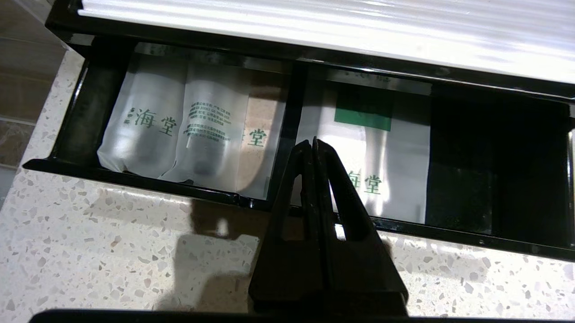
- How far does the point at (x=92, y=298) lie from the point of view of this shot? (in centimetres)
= 15
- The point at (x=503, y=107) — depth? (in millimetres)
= 115
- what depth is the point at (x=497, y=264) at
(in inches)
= 6
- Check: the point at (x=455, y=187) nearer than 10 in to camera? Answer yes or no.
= Yes.
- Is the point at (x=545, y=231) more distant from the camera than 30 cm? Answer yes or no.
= No.
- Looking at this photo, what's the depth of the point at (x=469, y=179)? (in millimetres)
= 149
